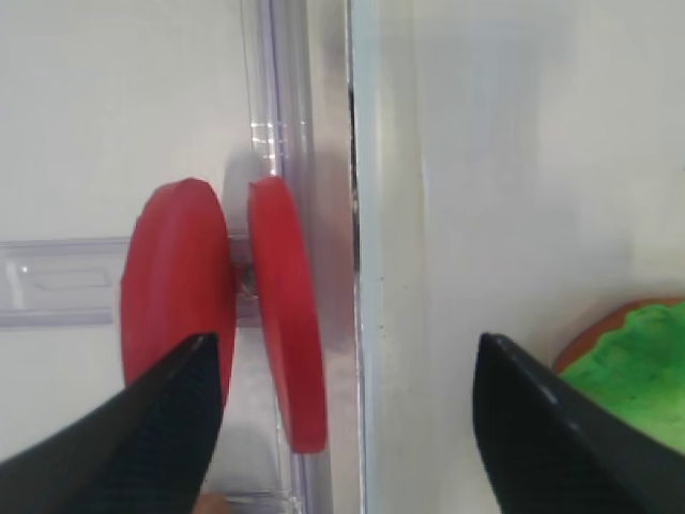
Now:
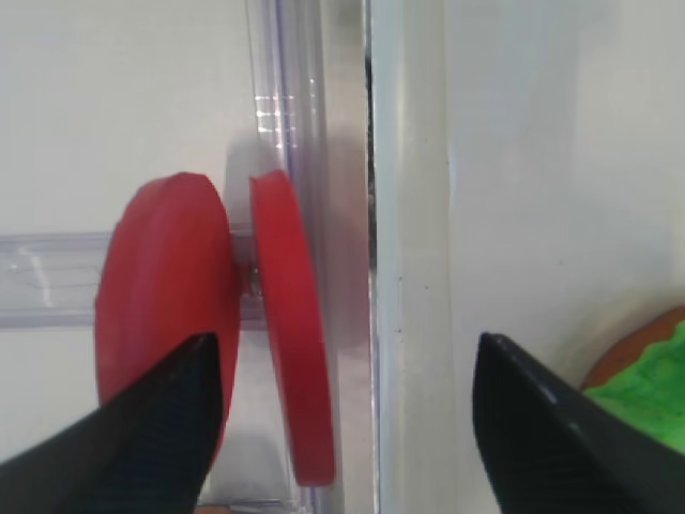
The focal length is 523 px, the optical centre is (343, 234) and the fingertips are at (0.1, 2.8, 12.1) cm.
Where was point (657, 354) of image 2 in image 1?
[609, 342]
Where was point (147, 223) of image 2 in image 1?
[162, 223]
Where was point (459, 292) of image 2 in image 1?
[436, 291]
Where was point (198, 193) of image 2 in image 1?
[203, 198]
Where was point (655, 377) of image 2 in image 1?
[608, 363]
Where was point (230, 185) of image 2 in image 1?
[227, 195]
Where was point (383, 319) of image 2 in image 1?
[366, 316]
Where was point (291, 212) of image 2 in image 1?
[288, 212]
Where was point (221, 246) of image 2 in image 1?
[220, 249]
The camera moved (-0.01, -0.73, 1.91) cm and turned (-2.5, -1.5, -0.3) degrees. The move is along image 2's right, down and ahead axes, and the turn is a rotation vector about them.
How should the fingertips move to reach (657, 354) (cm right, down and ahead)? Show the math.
In image 1: (609, 342)
Lens distortion: small
With the camera's turn undone = (609, 342) rotated by (2.5, 1.5, 0.3) degrees = (624, 321)
Disparity in x = 624 - 657 = -33 px
Pixels from centre = 624 - 343 = 281 px
Depth = (focal length * move right - pixels from centre * move ahead) / disparity = (523 * (-0.01) - 281 * 1.91) / (-33) = (-5.23 - 536.71) / (-33) = -541.94 / (-33) = 16.4 cm
Right of the camera: about 9.7 cm
Down from the camera: about 3.7 cm
From the fingertips = (right, down, depth) - fingertips = (9.7, 3.7, 16.4) - (0.1, 2.8, 12.1) = (9.6, 0.9, 4.3) cm
Between the fingers? no
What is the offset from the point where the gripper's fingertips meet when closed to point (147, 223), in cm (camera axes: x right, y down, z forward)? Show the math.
In image 1: (162, 223)
Lens distortion: small
With the camera's turn undone = (162, 223) rotated by (2.5, 1.5, 0.3) degrees = (177, 199)
Disparity in x = 177 - 147 = 30 px
Pixels from centre = 177 - 343 = -166 px
Depth = (focal length * move right - pixels from centre * move ahead) / disparity = (523 * (-0.01) - (-166) * 1.91) / 30 = (-5.23 - (-317.06)) / 30 = 311.83 / 30 = 10.4 cm
Right of the camera = (x - centre x) * depth / focal length = (147 - 343) * 10.4 / 523 = -3.9 cm
Down from the camera = (y - centre y) * depth / focal length = (223 - 234) * 10.4 / 523 = -0.2 cm
From the fingertips = (right, down, depth) - fingertips = (-3.9, -0.2, 10.4) - (0.1, 2.8, 12.1) = (-4.0, -3.0, -1.7) cm
Between the fingers? no
